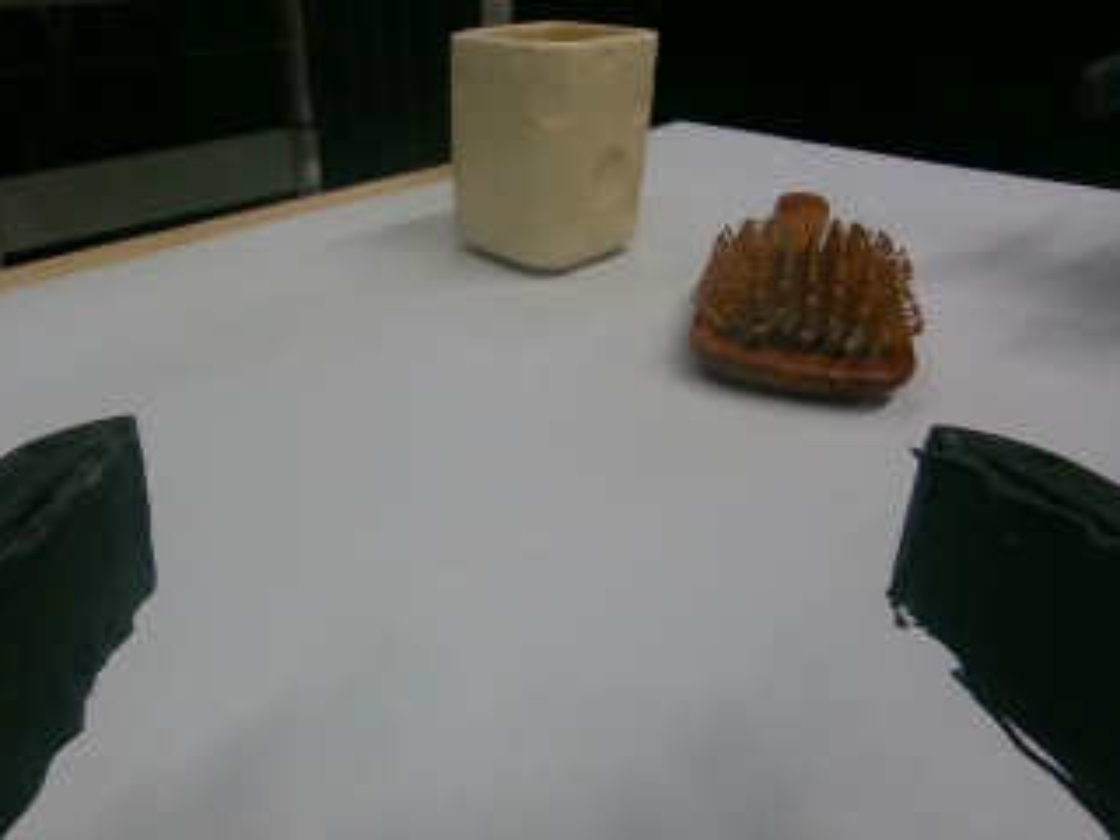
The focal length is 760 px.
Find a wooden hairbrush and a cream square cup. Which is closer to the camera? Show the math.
Wooden hairbrush: pixel (810, 323), depth ≈ 28.4 cm
Cream square cup: pixel (551, 78), depth ≈ 34.4 cm
Depths: 28.4 < 34.4
Closer: wooden hairbrush
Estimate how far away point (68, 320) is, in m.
0.368
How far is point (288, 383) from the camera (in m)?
0.309
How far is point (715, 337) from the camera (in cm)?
29.5
